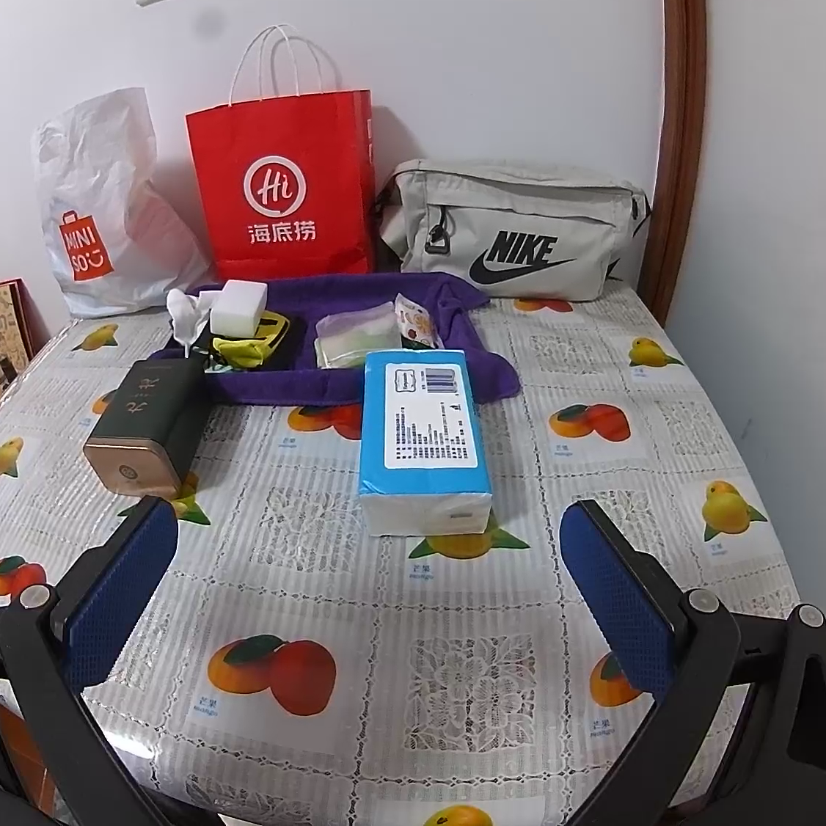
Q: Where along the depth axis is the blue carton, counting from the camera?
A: Approximately 30.2 cm.
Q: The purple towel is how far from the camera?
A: The camera is 59.4 cm from the purple towel.
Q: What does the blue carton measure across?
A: Best guess: 8.7 cm.
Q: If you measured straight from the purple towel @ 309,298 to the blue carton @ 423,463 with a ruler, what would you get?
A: They're about 35.3 cm apart.
